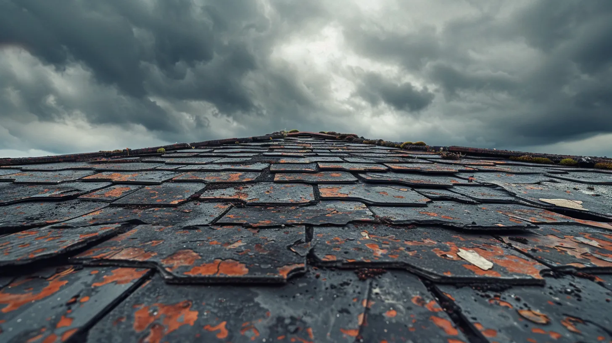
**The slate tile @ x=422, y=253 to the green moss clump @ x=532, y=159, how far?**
Just about 942 mm.

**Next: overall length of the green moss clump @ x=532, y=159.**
Best guess, 162 mm.

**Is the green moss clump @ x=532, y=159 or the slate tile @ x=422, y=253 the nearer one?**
I'd say the slate tile.

